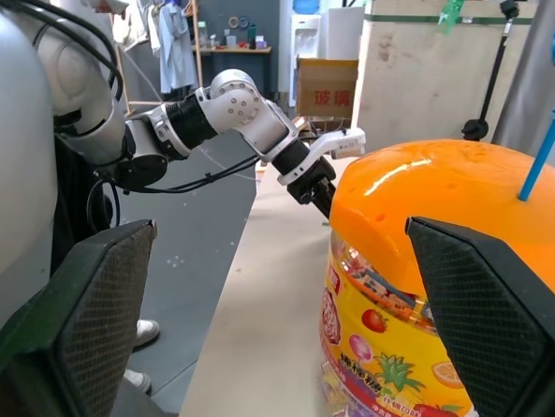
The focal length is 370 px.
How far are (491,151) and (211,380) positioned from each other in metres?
0.254

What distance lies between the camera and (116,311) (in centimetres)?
7.4

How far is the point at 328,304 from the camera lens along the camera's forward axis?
0.210 metres

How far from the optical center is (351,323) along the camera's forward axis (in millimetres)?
191

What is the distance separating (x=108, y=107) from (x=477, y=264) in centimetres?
34.7

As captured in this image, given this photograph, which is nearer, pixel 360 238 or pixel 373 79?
pixel 360 238

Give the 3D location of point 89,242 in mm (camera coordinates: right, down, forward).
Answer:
(-40, 7, 77)

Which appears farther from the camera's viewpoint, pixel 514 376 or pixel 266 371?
pixel 266 371

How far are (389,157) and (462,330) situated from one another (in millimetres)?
134

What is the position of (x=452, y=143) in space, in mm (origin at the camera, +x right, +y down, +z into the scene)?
(97, -36, 207)

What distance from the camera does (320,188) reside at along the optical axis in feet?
1.407

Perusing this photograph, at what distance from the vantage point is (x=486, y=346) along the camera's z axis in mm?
70

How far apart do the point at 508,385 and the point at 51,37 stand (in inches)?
12.90

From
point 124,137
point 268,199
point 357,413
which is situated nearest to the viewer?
point 357,413

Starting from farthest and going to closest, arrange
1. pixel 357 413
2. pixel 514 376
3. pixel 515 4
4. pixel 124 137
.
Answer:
pixel 515 4, pixel 124 137, pixel 357 413, pixel 514 376

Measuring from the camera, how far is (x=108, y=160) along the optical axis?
1.238ft

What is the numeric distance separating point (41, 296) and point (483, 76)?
112.3 centimetres

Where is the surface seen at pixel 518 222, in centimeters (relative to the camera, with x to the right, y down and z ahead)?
(9.7, 0.6, 15.0)

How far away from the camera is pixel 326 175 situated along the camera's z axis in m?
0.429

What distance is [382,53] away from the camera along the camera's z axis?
983 millimetres

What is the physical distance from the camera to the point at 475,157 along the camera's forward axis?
0.188 m

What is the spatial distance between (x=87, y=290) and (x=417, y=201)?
0.462 feet

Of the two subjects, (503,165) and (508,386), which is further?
(503,165)
